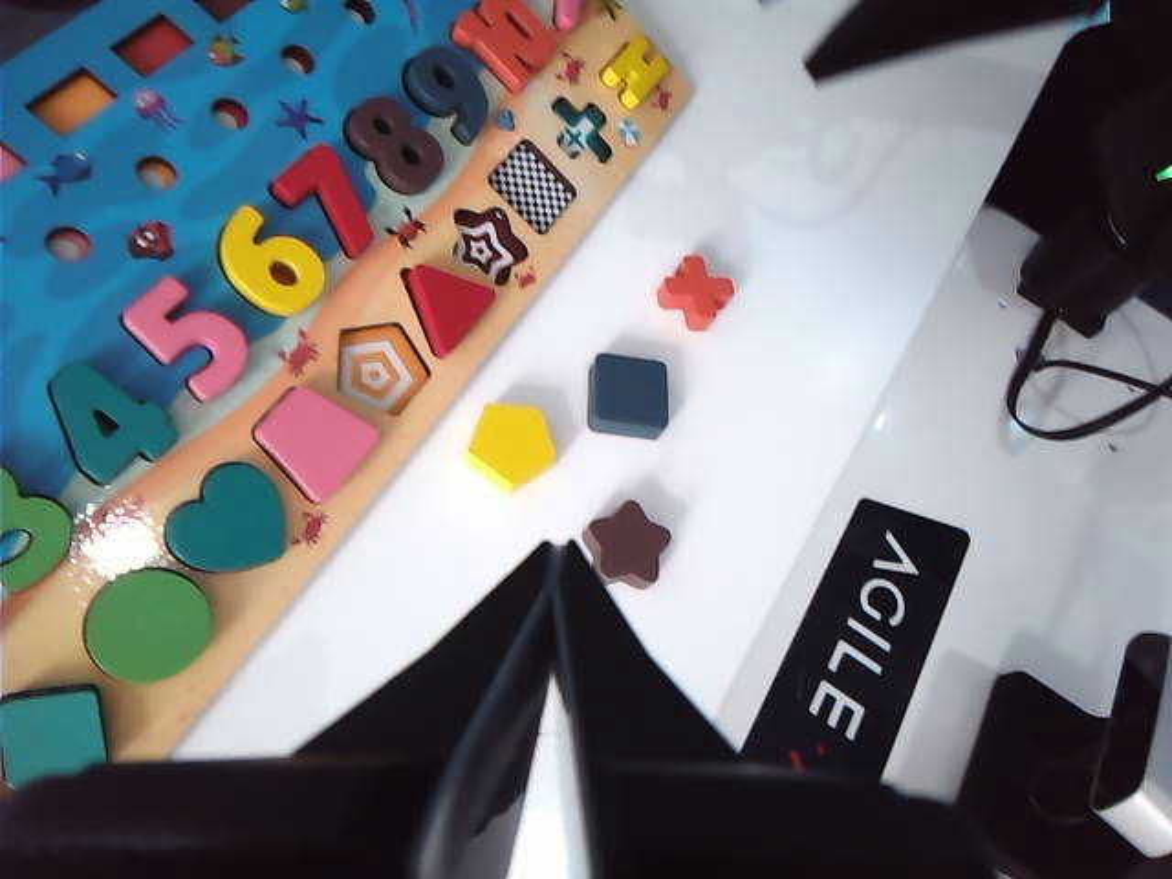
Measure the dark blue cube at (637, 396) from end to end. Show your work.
Actual size ≈ 4.0 cm
Edges: (590, 393), (667, 399)
Size in pixels = sqrt((667 - 590)^2 + (399 - 393)^2) = 77 px
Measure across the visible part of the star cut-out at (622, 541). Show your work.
Actual size ≈ 3.7 cm
Edges: (600, 519), (657, 576)
Size in pixels = sqrt((657 - 600)^2 + (576 - 519)^2) = 81 px
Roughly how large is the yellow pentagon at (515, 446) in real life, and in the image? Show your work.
Actual size ≈ 3.9 cm
Edges: (477, 429), (554, 463)
Size in pixels = sqrt((554 - 477)^2 + (463 - 429)^2) = 84 px
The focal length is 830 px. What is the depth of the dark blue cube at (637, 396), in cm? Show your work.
Distance = focal length * actual size / size in pixels = 830 * 4.0 / 77 = 43.1 cm
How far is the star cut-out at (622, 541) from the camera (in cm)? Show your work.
Distance = focal length * actual size / size in pixels = 830 * 3.7 / 81 = 37.9 cm
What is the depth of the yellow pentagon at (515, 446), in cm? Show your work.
Distance = focal length * actual size / size in pixels = 830 * 3.9 / 84 = 38.5 cm
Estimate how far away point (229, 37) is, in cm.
37.5
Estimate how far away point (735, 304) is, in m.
0.475
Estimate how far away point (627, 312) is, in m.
0.447
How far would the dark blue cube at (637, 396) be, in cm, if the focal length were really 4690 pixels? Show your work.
Distance = focal length * actual size / size in pixels = 4690 * 4.0 / 77 = 243.6 cm
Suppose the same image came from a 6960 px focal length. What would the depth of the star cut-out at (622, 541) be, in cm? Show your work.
Distance = focal length * actual size / size in pixels = 6960 * 3.7 / 81 = 317.9 cm
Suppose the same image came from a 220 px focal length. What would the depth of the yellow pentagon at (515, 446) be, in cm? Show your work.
Distance = focal length * actual size / size in pixels = 220 * 3.9 / 84 = 10.2 cm
